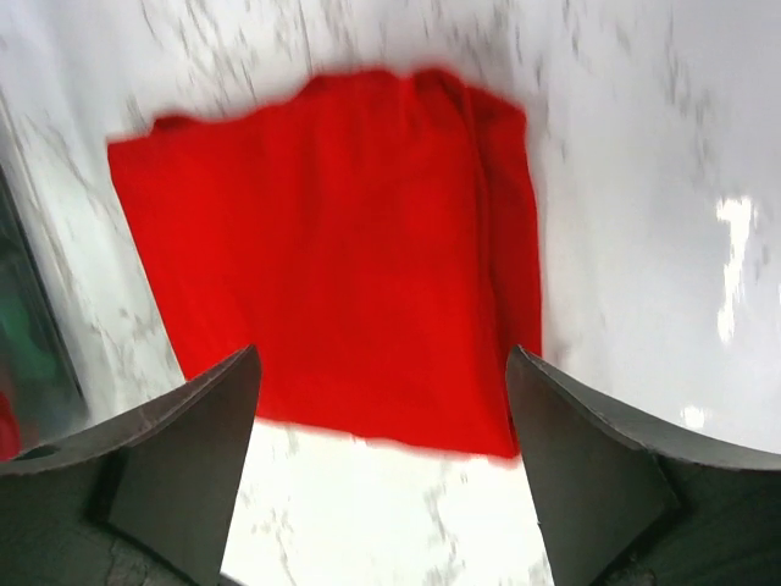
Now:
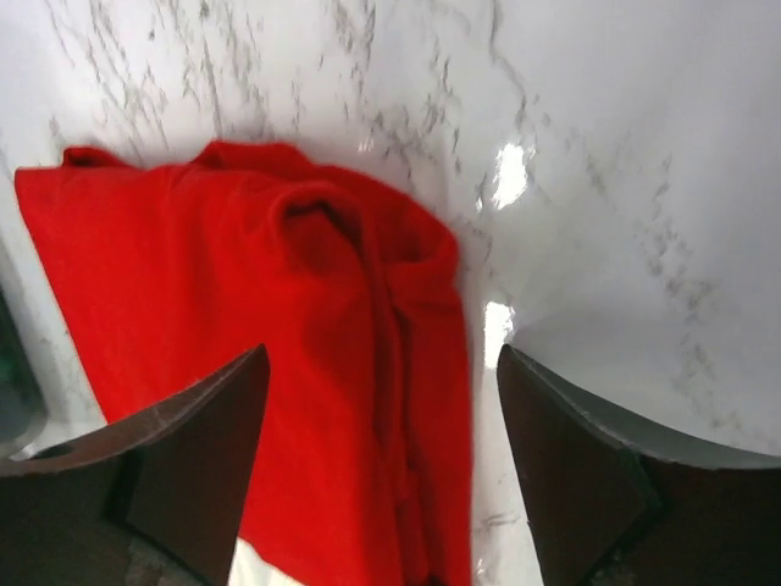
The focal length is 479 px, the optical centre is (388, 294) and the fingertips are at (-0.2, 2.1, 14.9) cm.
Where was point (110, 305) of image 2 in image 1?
[203, 243]
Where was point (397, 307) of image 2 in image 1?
[485, 161]
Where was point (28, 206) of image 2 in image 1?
[120, 173]
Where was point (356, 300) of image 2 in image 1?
[463, 150]
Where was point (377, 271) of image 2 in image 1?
[473, 133]
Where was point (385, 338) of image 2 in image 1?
[479, 184]
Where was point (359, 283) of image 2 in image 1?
[464, 139]
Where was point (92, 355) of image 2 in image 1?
[175, 310]
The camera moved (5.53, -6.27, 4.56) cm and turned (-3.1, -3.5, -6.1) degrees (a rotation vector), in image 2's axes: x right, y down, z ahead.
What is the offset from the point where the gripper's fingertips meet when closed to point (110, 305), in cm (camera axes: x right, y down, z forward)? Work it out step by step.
Match in image 1: (203, 243)
Lens distortion: small
Corrected for the turn = (203, 243) rotated by (3.1, 3.5, 6.1) degrees = (242, 200)
Disparity in x = 242 − 110 = 132 px
Pixels from centre = 242 − 388 = -146 px
Depth = (focal length × move right − pixels from centre × move ahead) / disparity = (479 × 5.53 − (-146) × 4.56) / 132 = (2648.87 − (-665.76)) / 132 = 3314.63 / 132 = 25.1 cm
Right of the camera ≈ -14.7 cm
Down from the camera ≈ 0.6 cm
Offset = (right, down, depth) − fingertips = (-14.7, 0.6, 25.1) − (-0.2, 2.1, 14.9) = (-14.5, -1.5, 10.2) cm
Between the fingers? no
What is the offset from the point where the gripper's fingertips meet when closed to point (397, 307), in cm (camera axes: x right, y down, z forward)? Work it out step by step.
Match in image 1: (485, 161)
Lens distortion: small
Corrected for the turn = (485, 161) rotated by (3.1, 3.5, 6.1) degrees = (533, 143)
Disparity in y = 143 − 307 = -164 px
Pixels from centre = 143 − 294 = -151 px
Depth = (focal length × move down − pixels from centre × move ahead) / disparity = (479 × (-6.27) − (-151) × 4.56) / (-164) = (-3003.33 − (-688.56)) / (-164) = -2314.77 / (-164) = 14.1 cm
Right of the camera = (x − centre x) × depth / focal length = (397 − 388) × 14.1 / 479 = 0.3 cm
Down from the camera = (y − centre y) × depth / focal length = (307 − 294) × 14.1 / 479 = 0.4 cm
Offset = (right, down, depth) − fingertips = (0.3, 0.4, 14.1) − (-0.2, 2.1, 14.9) = (0.5, -1.7, -0.8) cm
Between the fingers? maybe
